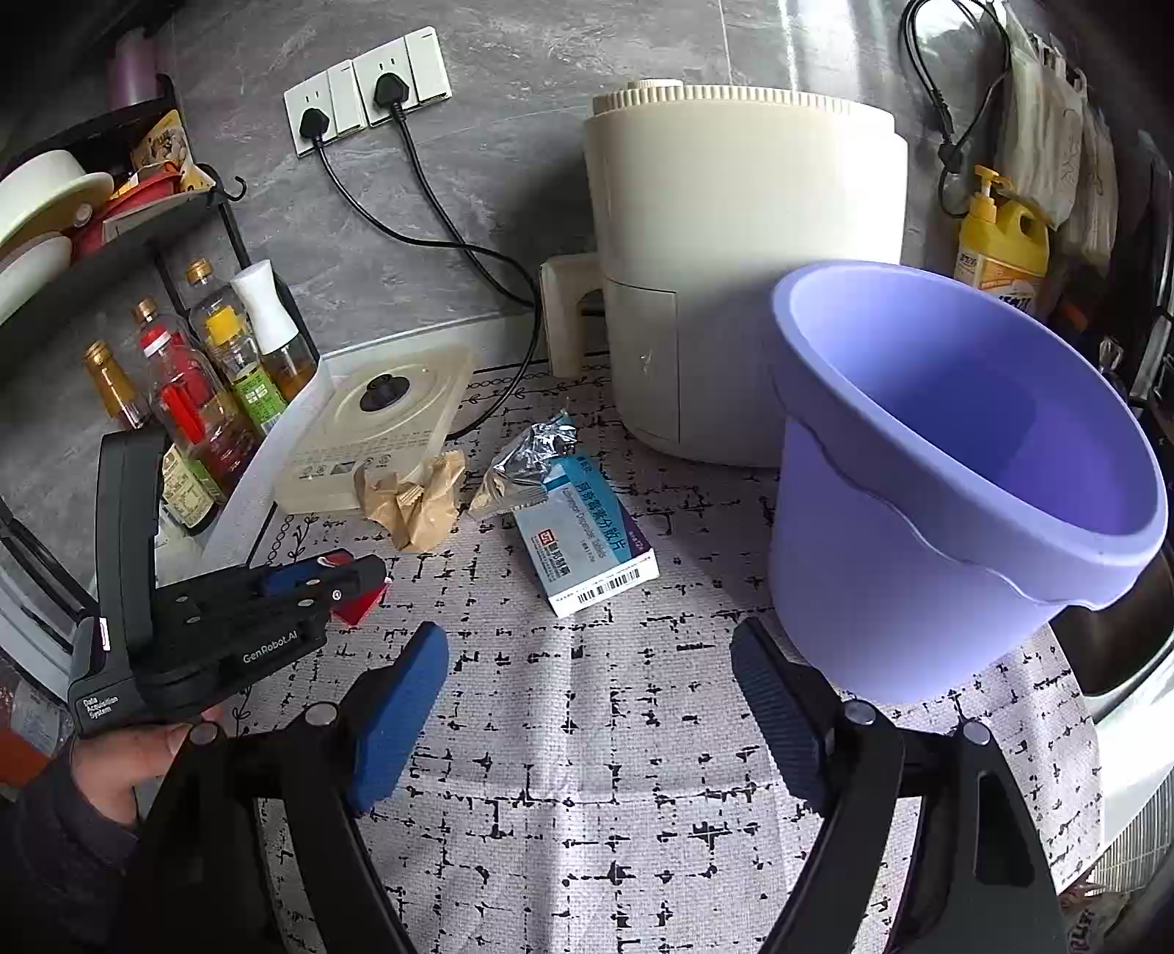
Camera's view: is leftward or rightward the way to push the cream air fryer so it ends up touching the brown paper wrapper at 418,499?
Leftward.
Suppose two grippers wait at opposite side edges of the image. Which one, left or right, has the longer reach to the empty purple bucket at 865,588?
Left.
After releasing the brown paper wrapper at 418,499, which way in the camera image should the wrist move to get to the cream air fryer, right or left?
Right.
